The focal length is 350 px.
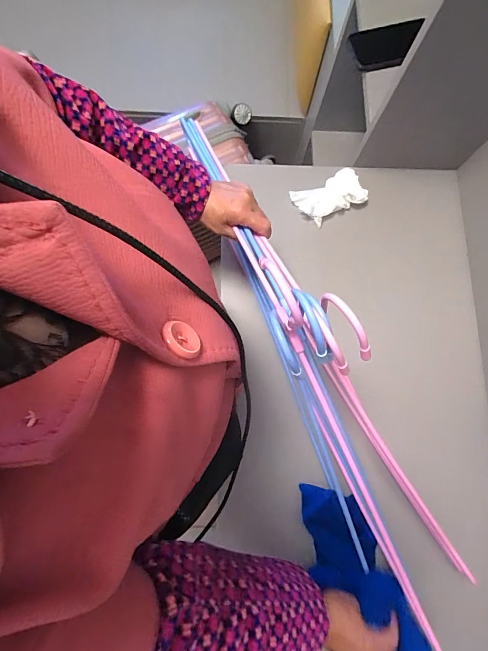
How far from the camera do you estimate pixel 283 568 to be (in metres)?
0.44

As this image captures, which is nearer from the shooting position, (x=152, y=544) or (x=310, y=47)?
(x=152, y=544)

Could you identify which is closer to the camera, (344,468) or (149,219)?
(149,219)

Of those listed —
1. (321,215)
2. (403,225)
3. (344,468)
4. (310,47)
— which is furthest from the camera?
(310,47)

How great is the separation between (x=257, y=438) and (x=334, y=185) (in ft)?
1.66

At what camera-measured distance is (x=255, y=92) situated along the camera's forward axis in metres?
1.25

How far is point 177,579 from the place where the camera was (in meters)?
0.29

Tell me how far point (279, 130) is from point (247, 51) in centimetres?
28.9

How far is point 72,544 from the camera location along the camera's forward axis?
16.5 cm

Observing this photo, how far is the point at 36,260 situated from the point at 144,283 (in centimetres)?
8.0

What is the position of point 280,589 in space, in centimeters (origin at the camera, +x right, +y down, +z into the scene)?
(4.1, 29.9, 39.4)

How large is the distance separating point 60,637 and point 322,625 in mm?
352

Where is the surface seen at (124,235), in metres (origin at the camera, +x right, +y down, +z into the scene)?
(-0.065, -0.049, 0.188)

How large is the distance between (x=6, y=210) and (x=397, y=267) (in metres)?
0.87

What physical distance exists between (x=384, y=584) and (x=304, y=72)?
1.32 metres

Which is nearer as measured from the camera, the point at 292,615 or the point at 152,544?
the point at 152,544

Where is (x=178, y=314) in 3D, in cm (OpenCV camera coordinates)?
(-4.6, -0.8, 24.3)

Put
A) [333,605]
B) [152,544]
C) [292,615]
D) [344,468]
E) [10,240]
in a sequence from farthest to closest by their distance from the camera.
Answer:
1. [344,468]
2. [333,605]
3. [292,615]
4. [152,544]
5. [10,240]

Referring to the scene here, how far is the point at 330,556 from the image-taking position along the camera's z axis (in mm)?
529

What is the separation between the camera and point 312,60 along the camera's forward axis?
1075mm

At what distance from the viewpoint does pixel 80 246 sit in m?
0.16

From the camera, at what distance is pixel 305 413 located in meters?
0.61

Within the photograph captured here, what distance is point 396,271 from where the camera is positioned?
86.9cm
